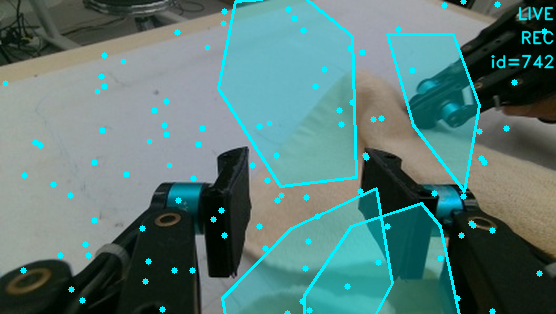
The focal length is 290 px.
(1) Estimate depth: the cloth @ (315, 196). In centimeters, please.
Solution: 20.8
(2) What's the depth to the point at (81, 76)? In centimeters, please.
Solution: 28.6
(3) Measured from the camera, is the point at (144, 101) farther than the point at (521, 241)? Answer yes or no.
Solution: Yes
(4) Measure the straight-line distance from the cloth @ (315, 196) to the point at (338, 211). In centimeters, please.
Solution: 2.0
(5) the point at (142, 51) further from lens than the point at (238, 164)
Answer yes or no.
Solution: Yes
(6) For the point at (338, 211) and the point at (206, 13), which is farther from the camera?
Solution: point at (206, 13)
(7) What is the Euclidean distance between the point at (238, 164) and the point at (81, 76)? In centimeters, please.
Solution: 28.3
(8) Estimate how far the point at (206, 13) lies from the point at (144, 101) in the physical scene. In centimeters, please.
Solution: 190.8
